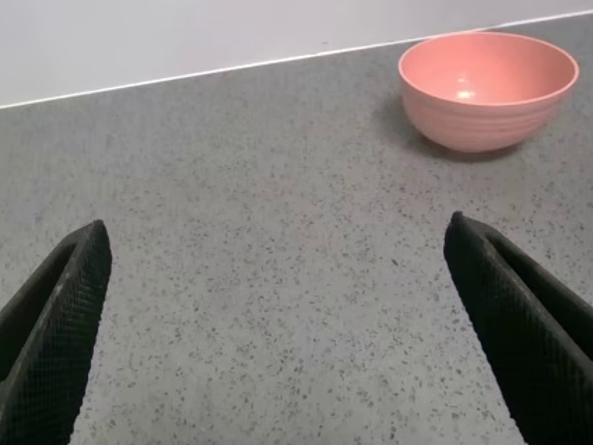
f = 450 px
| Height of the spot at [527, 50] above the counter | 6.5cm |
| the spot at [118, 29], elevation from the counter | 7.5cm |
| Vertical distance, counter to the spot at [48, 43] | 7.2cm |
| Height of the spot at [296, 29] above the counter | 3.8cm |
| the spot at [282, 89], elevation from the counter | 0.0cm |
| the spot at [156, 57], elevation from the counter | 3.2cm |
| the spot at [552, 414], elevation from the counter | 18.1cm |
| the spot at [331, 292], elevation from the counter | 0.0cm |
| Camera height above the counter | 26.4cm |
